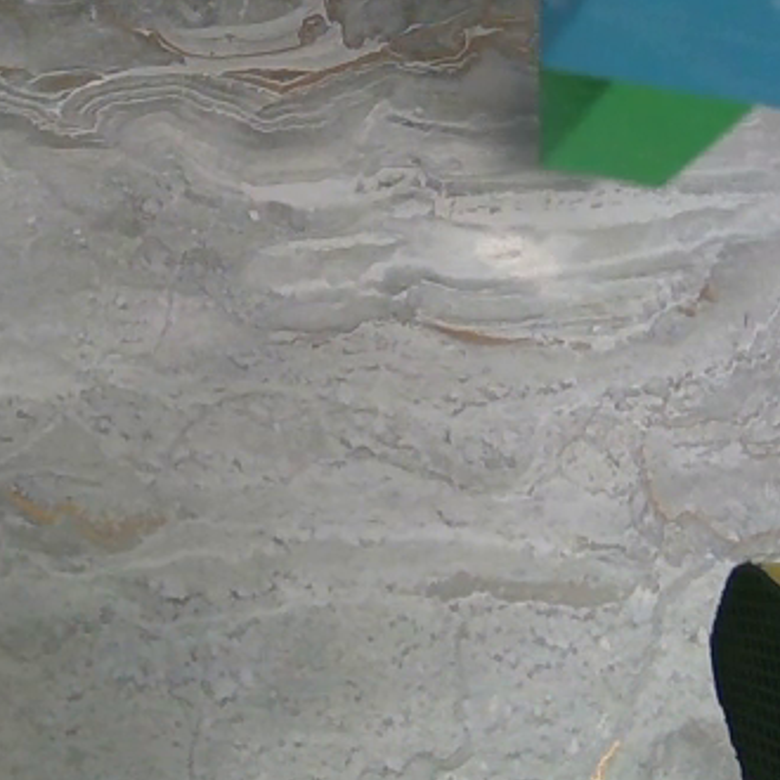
(1) If you cropped rows off the bottom of the photo one at a time, which of the green brick seen at 606,128 or the light blue brick seen at 648,3 would disappear first?
Solution: the green brick
(2) If paint floods the photo upward from the bottom, does the green brick seen at 606,128 stay clear of it longer than the light blue brick seen at 648,3?
Solution: no
(3) If I widen the canvas only on the side where the light blue brick seen at 648,3 lies relative to the gripper, do I extend the left or right edge?
Solution: right
